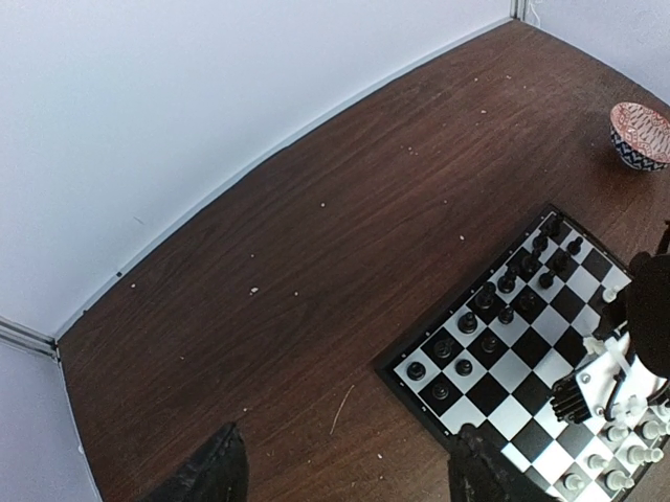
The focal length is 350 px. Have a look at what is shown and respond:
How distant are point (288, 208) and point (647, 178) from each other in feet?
1.690

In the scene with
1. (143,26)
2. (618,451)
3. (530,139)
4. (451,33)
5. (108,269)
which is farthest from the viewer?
(451,33)

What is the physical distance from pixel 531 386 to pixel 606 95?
20.03 inches

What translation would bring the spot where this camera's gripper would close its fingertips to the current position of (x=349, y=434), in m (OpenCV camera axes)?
(0.003, 0.119, 0.227)

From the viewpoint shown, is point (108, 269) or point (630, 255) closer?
point (630, 255)

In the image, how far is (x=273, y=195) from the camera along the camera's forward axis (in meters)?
0.479

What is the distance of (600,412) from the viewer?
0.176 metres

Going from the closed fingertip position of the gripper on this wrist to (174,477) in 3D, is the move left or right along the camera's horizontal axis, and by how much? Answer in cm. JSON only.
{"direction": "left", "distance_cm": 3.9}

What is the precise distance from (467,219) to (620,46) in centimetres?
56.4

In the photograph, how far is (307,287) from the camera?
0.404 meters

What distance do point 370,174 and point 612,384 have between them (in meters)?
0.373

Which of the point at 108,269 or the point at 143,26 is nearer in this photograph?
the point at 143,26

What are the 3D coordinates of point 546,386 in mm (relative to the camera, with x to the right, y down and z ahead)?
(192, 119, 282)

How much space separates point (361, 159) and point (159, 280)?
335 millimetres

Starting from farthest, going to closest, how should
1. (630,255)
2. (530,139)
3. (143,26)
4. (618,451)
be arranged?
(530,139)
(630,255)
(143,26)
(618,451)

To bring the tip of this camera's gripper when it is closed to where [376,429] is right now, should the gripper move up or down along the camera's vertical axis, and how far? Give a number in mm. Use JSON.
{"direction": "down", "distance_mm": 112}

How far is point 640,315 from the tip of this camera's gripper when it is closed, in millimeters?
151

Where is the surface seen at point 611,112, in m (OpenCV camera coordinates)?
(0.366, -0.204, 0.358)

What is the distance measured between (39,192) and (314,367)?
42.1 cm

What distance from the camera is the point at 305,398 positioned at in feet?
1.133

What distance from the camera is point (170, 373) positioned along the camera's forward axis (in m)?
0.390

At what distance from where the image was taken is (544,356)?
0.295 metres

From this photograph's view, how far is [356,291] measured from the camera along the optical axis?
1.273 feet

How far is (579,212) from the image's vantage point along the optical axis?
36.8 cm

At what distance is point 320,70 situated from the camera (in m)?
0.489

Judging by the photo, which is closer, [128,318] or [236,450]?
[236,450]

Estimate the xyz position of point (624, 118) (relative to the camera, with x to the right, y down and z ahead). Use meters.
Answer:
(0.405, -0.206, 0.370)
